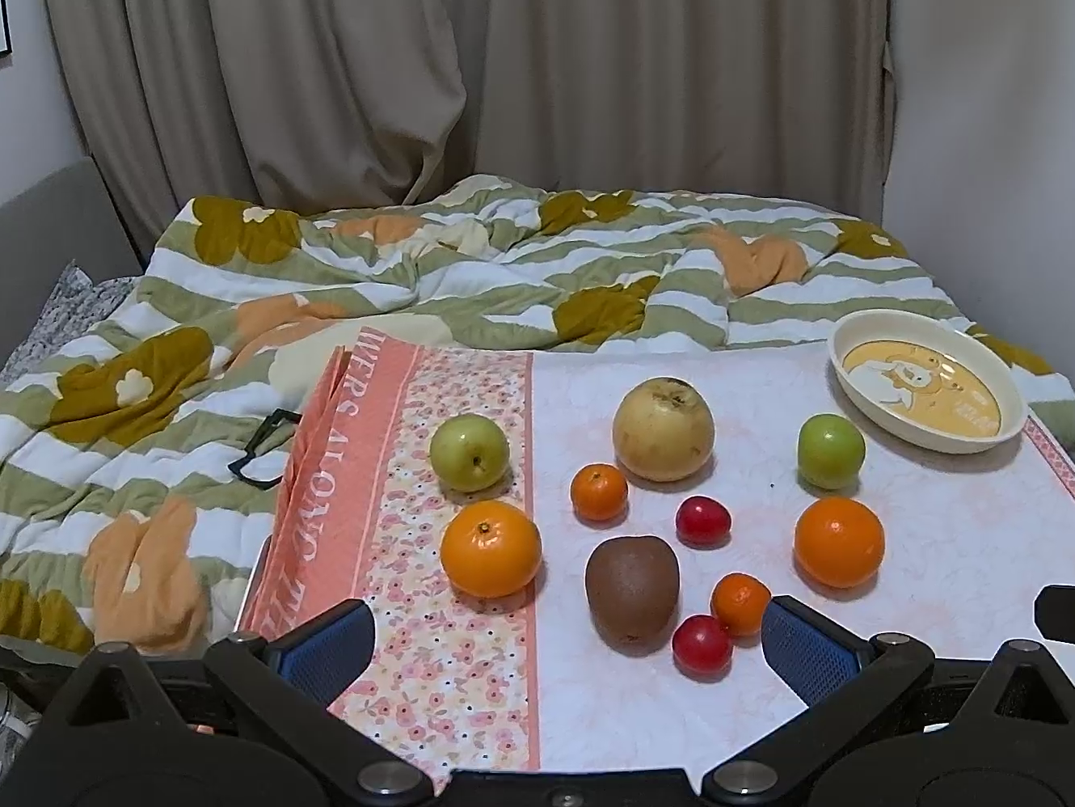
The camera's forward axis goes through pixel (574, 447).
Q: Express the location of the kiwi relative to the camera as a 3D vector in inches, with the axes being x right, y down, z forward.
A: (1.4, 2.3, 12.6)
